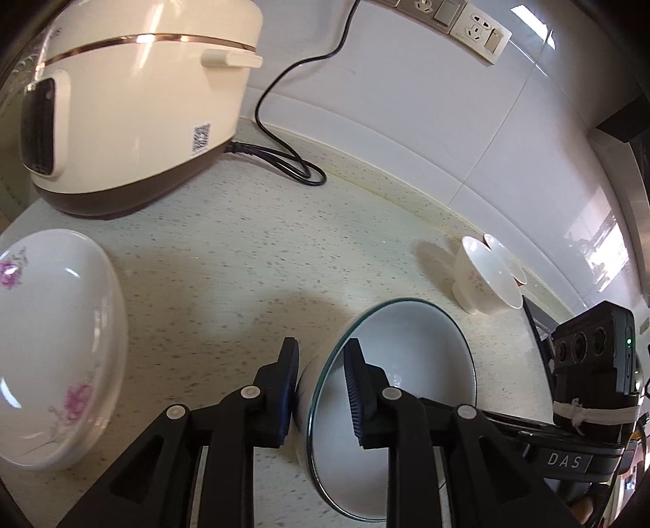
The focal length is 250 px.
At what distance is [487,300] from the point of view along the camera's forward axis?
222 mm

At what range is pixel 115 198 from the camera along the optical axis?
5.41 inches

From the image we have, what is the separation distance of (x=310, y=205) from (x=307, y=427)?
9.80 inches

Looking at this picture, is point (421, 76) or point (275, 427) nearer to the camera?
point (275, 427)

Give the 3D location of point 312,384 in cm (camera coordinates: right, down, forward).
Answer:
(-0.3, 3.7, 8.1)

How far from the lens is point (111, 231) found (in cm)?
15.3

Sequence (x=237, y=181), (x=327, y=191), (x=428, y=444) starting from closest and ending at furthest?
(x=428, y=444) → (x=237, y=181) → (x=327, y=191)

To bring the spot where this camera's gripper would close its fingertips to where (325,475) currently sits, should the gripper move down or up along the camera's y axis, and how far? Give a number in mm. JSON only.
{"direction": "down", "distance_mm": 58}

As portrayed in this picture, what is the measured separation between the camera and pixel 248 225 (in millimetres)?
219

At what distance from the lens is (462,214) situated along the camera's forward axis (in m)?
0.382

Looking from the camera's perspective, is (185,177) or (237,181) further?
(237,181)

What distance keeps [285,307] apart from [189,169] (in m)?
0.160

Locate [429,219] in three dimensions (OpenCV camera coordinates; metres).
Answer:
(0.184, -0.099, 0.388)

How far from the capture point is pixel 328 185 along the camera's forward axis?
333mm

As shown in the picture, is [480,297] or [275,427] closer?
[275,427]

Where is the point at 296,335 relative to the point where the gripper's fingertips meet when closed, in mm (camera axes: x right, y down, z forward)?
(-16, 4, 34)

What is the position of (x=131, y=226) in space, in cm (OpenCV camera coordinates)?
(-16.2, -4.4, 16.6)

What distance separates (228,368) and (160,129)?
172 millimetres

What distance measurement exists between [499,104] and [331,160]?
0.958ft

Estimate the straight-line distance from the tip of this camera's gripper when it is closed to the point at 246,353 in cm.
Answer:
4.8

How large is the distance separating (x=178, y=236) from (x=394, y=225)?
265mm

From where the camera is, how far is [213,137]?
199 millimetres

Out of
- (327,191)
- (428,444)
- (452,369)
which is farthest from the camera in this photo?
(327,191)

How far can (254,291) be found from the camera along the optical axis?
0.176 metres

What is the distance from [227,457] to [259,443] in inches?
0.64

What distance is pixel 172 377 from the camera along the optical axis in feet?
0.373

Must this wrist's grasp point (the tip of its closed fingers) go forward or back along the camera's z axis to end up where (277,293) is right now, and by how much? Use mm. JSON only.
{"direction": "forward", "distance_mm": 51}
